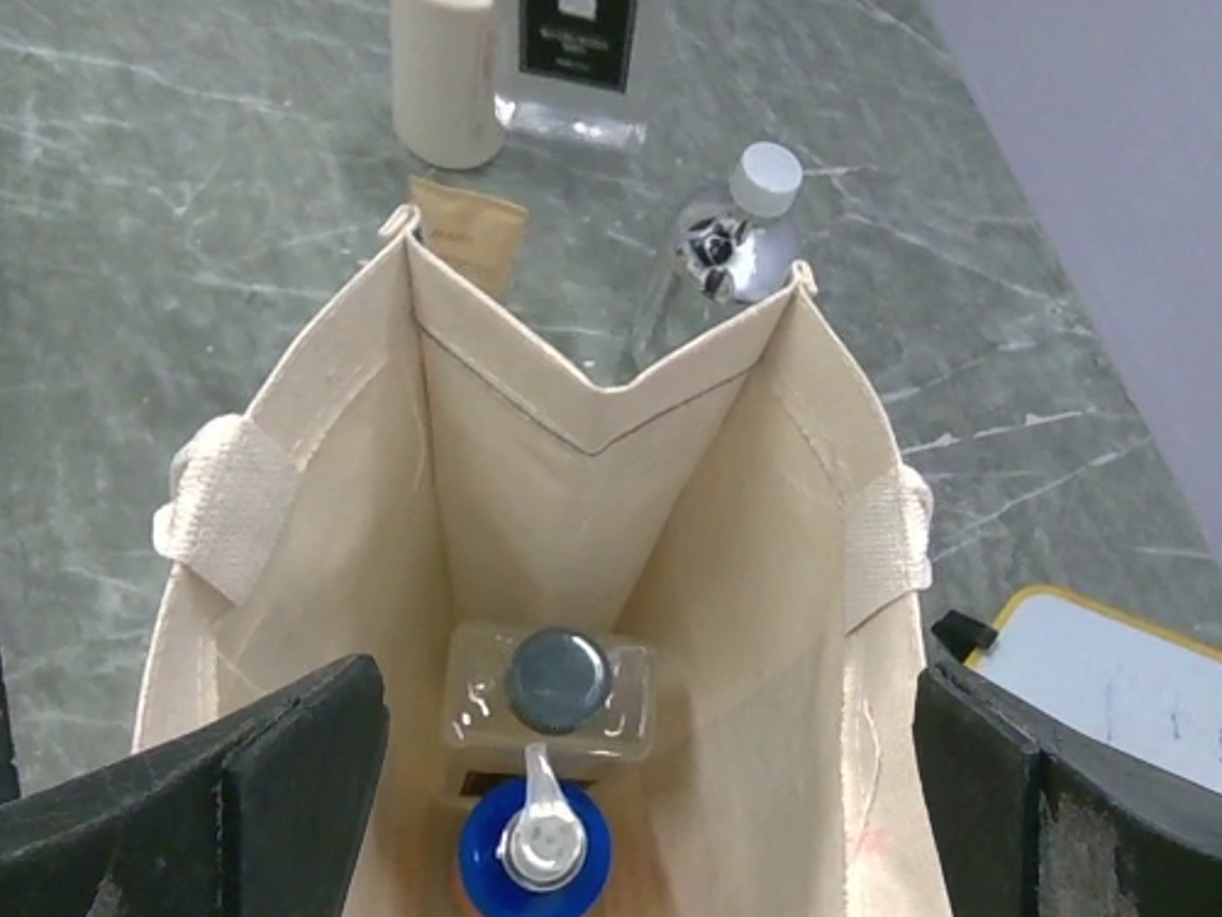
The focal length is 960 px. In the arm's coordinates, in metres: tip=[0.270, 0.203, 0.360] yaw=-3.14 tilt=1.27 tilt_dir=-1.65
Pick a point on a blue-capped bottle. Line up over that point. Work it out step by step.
Blue-capped bottle: at (535, 847)
Going straight down, the gripper lands at: (542, 810)
Error right in the image ~ -0.001 m
Error up in the image ~ -0.011 m
Image right, in the arm's axes = (cos(yaw), sin(yaw)) = (cos(-3.14), sin(-3.14)) = (-1.000, -0.002)
Image up, in the arm's axes = (-sin(yaw), cos(yaw)) = (0.002, -1.000)
Move = error right * image right + error up * image up = -0.001 * (-1.000, -0.002) + (-0.011) * (0.002, -1.000) = (0.001, 0.011) m
Target = tip + move = (0.270, 0.203) + (0.001, 0.011) = (0.271, 0.214) m
Length of the move = sqrt(0.001**2 + 0.011**2) = 0.011 m
Lined up to begin with (within 0.02 m)? 0.011 < 0.02, so yes
